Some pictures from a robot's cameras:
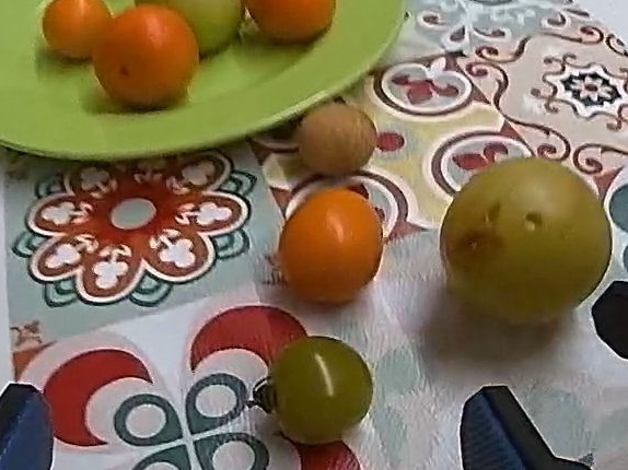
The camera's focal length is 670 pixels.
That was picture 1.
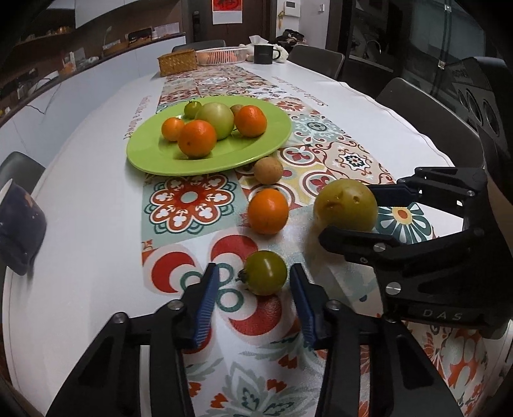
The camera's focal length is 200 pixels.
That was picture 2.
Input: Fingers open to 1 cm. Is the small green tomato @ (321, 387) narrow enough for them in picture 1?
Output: no
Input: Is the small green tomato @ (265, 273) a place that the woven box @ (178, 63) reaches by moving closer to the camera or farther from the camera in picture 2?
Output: closer
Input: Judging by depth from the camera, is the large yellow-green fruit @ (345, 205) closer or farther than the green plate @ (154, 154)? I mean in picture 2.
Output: closer
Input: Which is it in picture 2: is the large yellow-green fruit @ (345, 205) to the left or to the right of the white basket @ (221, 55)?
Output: right
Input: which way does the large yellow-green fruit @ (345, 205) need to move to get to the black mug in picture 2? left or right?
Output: left
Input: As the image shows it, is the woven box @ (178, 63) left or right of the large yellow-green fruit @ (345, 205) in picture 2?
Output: left
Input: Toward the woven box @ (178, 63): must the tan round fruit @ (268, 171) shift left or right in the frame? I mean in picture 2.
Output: left
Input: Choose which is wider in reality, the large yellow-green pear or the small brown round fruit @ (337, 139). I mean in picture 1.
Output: the large yellow-green pear
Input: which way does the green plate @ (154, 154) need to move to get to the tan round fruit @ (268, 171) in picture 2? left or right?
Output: right
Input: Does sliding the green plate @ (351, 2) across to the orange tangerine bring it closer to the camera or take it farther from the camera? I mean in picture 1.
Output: closer
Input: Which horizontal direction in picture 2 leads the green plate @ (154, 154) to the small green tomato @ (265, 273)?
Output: right
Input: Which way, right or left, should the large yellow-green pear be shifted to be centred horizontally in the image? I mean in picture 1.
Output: left
